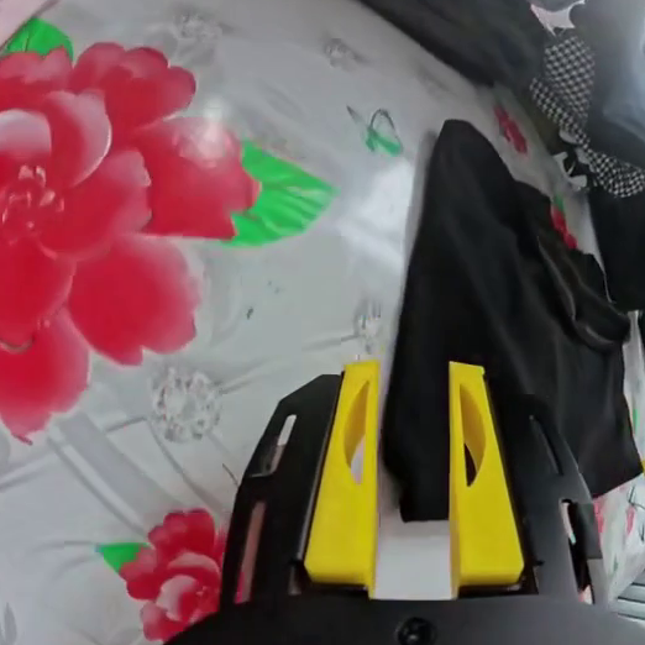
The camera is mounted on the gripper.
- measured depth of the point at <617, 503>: 0.414 metres
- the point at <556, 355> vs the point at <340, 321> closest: the point at <340, 321>
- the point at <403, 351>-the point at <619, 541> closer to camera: the point at <403, 351>
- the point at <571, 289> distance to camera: 0.380 metres
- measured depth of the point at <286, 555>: 0.062 metres
